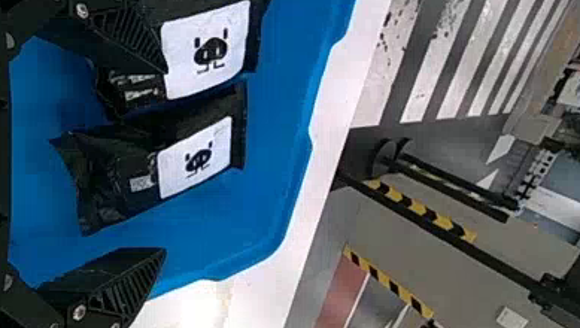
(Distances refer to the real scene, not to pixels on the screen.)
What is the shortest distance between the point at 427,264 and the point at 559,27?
5061 mm

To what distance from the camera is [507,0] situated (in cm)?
289.5

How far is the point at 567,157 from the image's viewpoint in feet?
31.529

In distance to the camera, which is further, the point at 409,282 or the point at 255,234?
the point at 409,282

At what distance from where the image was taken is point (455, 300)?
2174 millimetres

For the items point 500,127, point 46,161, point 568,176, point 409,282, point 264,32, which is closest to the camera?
point 46,161

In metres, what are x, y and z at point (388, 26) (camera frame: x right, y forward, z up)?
(0.538, 1.770, 0.758)

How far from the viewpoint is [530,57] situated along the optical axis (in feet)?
14.925

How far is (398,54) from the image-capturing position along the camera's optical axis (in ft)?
6.514

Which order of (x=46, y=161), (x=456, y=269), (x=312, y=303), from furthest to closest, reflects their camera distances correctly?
(x=312, y=303), (x=456, y=269), (x=46, y=161)

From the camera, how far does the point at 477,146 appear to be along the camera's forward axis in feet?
15.729

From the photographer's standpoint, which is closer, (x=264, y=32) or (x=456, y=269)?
(x=264, y=32)

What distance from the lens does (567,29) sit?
5307 millimetres

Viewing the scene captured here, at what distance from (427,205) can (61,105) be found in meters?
2.447

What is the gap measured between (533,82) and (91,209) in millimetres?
6863

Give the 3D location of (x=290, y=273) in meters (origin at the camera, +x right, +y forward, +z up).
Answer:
(-0.001, 0.524, -0.178)

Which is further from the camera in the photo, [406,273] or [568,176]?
[568,176]

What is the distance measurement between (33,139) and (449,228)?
2350 millimetres

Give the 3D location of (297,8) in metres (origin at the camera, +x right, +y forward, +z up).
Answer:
(0.005, 0.241, 0.118)

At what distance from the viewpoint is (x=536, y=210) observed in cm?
1015.8

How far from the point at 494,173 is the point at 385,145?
5.916 metres

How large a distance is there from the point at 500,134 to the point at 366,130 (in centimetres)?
471.4

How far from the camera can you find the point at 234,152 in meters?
0.282
